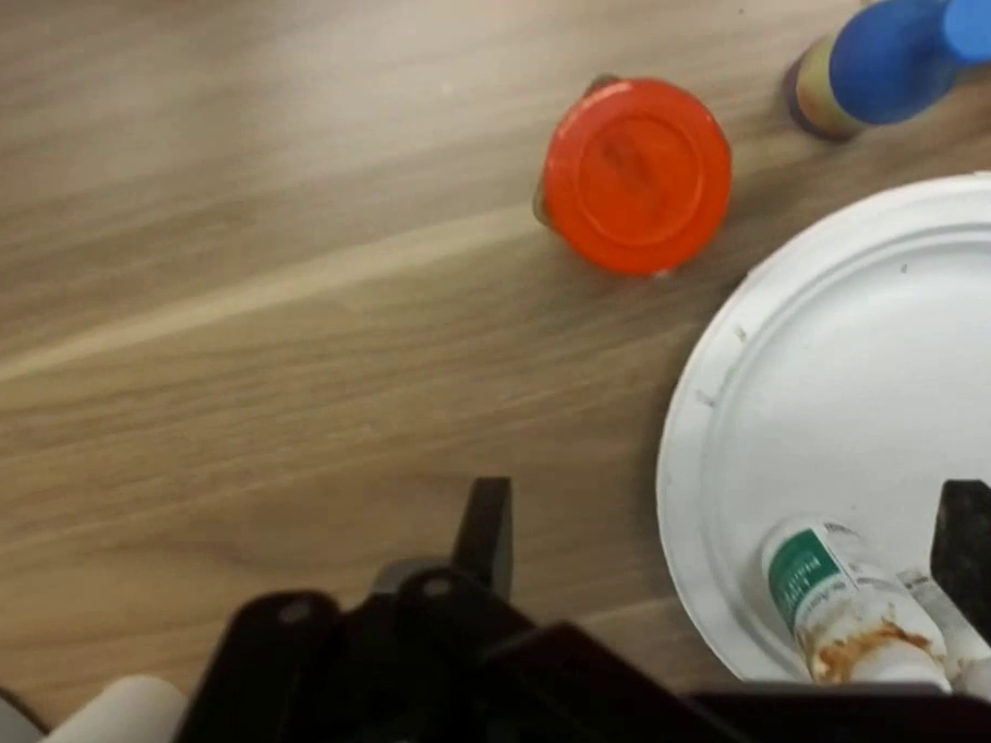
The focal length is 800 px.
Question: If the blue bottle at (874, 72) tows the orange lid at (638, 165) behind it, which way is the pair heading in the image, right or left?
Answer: right

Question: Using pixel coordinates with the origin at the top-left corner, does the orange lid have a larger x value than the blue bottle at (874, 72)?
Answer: no

